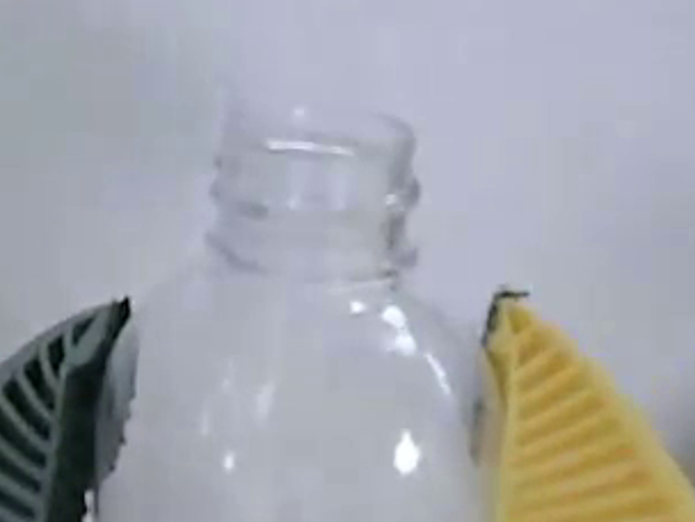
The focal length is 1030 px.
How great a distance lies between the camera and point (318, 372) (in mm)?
104

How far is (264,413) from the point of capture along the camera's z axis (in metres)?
0.103

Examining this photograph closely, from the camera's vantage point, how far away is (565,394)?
0.375 feet

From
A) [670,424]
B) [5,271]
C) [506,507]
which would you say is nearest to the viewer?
[506,507]

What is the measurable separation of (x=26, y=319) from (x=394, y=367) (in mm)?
101

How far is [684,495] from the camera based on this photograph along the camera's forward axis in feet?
0.325

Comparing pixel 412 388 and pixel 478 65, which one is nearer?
pixel 412 388

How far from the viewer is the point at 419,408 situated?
4.19 inches

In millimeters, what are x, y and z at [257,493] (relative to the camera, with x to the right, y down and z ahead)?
(-9, 22, 102)

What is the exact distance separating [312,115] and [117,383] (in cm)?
11.7

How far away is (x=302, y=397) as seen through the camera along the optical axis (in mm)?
103

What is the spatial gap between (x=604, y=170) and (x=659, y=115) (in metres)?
0.022

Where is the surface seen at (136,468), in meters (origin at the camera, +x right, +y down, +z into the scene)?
(-0.021, 0.021, 0.105)

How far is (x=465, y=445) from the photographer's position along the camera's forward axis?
0.108 meters

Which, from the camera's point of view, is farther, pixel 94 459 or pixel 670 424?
pixel 670 424

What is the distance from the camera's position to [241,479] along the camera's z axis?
0.102m

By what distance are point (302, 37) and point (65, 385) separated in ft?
0.429
